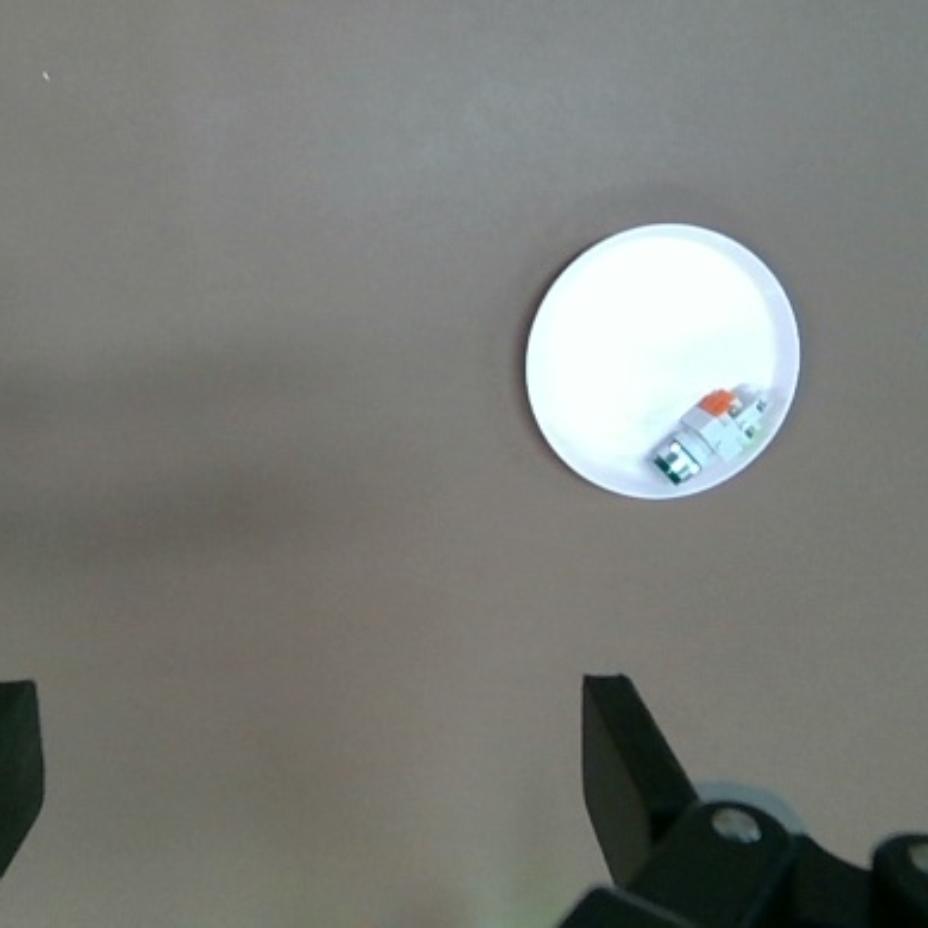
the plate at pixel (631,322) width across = 18.8 centimetres.
